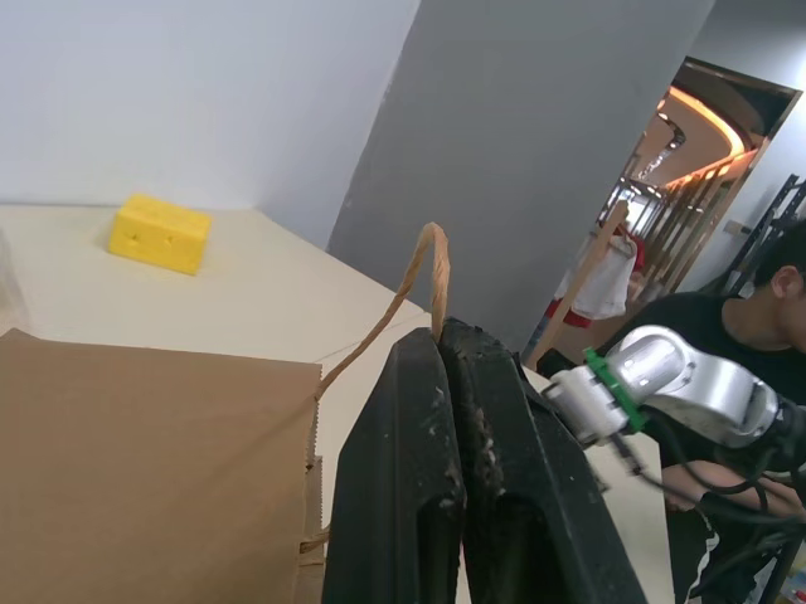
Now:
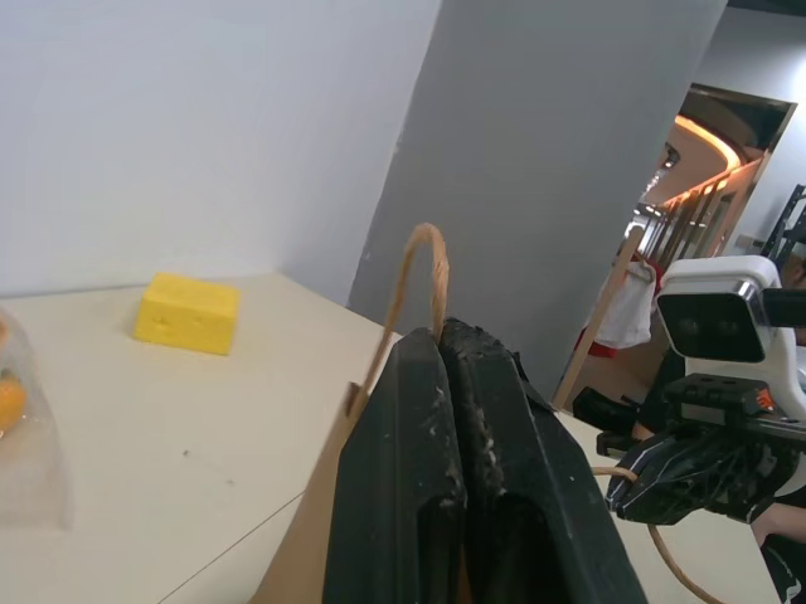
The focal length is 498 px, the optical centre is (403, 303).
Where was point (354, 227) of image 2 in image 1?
[337, 173]
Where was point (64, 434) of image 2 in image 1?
[33, 321]
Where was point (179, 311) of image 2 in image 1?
[150, 229]
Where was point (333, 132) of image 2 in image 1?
[320, 76]
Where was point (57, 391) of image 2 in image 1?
[29, 286]
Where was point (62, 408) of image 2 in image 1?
[32, 300]
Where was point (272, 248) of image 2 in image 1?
[253, 185]
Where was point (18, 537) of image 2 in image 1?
out of view
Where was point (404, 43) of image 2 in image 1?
out of view
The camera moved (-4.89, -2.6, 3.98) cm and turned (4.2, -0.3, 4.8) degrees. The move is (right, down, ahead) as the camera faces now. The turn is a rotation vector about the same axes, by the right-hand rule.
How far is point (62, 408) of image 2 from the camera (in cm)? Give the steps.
In image 1: (32, 300)
Lens distortion: small
Corrected for the turn = (32, 300) rotated by (-4.2, 0.3, -4.8) degrees = (37, 367)
Disparity in y = 367 − 408 = -41 px
Pixels from centre = 367 − 303 = 64 px
Depth = (focal length × move down − pixels from centre × move ahead) / disparity = (498 × (-2.6) − 64 × 3.98) / (-41) = (-1294.8 − 254.72) / (-41) = -1549.52 / (-41) = 37.8 cm
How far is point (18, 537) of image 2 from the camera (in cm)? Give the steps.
In image 1: out of view, so can't triangulate
Depth by eye ≈ 26.8 cm
